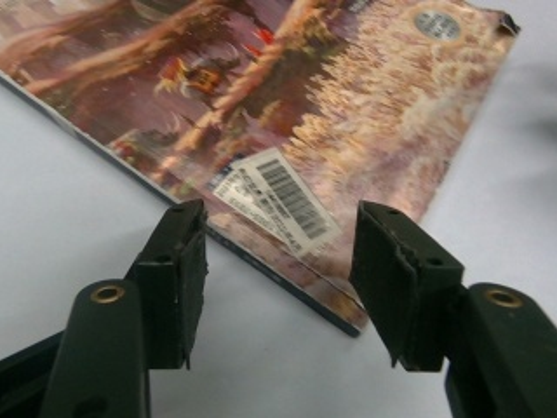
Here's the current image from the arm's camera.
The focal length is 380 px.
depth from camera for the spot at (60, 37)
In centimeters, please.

14.3 centimeters

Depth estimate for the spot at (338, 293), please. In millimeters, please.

114 millimeters

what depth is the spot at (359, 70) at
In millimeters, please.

166 millimeters

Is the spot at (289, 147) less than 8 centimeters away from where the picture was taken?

nope

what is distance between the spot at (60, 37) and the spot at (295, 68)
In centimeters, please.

9.6 centimeters

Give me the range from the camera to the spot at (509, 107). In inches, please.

7.1 inches

